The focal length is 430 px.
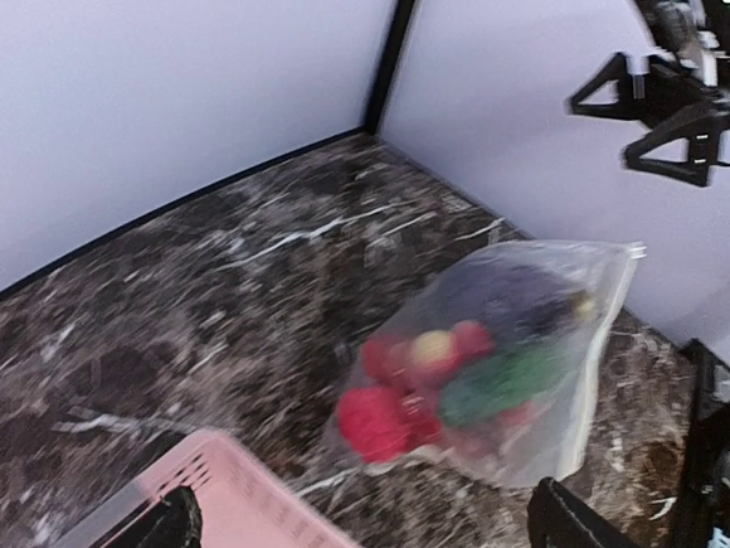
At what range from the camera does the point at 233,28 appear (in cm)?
44.1

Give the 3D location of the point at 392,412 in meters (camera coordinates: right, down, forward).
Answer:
(0.023, 0.114, 0.344)

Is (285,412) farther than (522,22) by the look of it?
No

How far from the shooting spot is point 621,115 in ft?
1.08

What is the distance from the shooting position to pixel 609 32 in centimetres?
49.2

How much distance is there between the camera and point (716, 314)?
1.818 ft

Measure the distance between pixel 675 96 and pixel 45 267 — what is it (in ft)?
2.09

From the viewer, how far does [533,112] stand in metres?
0.63

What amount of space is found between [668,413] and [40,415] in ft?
2.34

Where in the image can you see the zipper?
(600, 336)

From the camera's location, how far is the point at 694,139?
0.792ft

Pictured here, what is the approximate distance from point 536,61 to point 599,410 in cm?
51.2

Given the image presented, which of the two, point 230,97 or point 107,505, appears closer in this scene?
point 107,505

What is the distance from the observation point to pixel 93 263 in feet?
1.34

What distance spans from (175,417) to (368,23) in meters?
0.62

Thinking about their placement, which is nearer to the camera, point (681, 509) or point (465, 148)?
point (681, 509)

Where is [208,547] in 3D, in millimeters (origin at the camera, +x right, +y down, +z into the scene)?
(-115, 201, 260)

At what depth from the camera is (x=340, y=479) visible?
329 millimetres
